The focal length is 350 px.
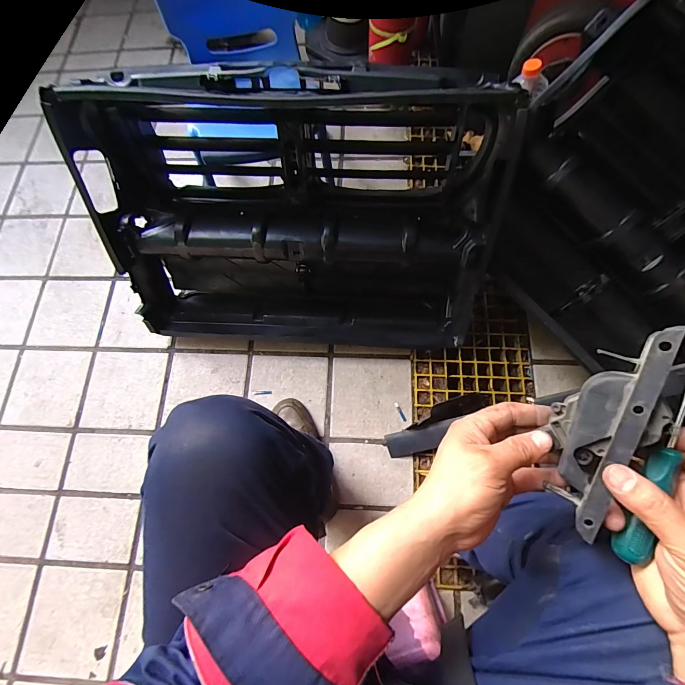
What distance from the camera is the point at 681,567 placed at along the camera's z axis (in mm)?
228

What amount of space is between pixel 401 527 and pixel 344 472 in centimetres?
55.8

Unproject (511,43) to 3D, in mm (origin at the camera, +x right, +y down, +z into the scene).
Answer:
(457, -810, 939)

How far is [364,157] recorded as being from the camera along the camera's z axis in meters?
1.06

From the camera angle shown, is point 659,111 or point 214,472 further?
point 659,111

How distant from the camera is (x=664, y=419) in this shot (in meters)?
0.26

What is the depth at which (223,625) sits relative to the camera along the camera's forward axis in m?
0.26

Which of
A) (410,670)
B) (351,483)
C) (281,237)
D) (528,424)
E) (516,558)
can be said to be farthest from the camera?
(351,483)

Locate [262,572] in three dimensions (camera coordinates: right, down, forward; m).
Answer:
(-0.067, 0.193, 0.290)

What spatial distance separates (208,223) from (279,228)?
15.9 cm

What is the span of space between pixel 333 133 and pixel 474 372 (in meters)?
0.85

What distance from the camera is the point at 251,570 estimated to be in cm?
29.5

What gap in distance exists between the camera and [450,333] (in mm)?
875

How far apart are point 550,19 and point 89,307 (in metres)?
1.39

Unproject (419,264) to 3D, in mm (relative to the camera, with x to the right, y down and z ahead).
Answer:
(196, -198, 881)

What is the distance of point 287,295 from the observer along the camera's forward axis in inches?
34.24

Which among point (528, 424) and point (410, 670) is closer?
point (528, 424)

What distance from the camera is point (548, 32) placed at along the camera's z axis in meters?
0.85

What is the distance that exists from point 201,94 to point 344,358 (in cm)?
60.1

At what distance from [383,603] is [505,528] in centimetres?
28.1

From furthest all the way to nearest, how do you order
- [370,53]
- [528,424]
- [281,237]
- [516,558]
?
[370,53], [281,237], [516,558], [528,424]

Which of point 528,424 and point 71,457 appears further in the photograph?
point 71,457

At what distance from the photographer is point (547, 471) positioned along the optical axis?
31.7cm
